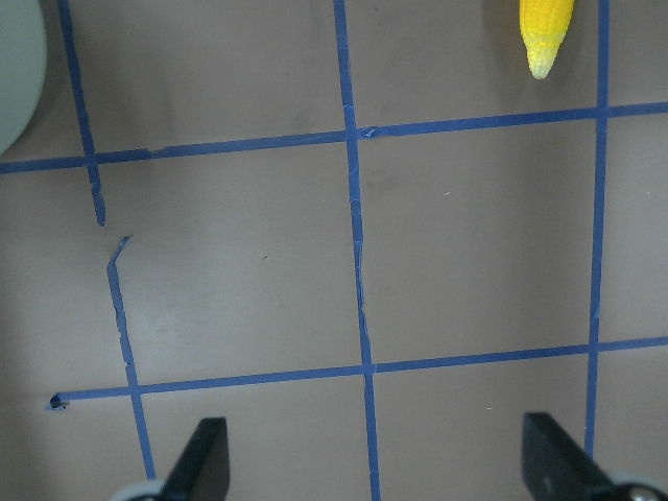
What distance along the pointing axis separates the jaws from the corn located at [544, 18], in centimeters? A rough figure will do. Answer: About 26 cm.
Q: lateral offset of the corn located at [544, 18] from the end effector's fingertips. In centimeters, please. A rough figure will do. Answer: Right 16 cm.
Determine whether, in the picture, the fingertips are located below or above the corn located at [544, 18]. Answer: Below.
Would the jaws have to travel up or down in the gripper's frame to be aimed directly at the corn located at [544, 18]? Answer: Up.
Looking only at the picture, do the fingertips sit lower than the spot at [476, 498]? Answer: No.
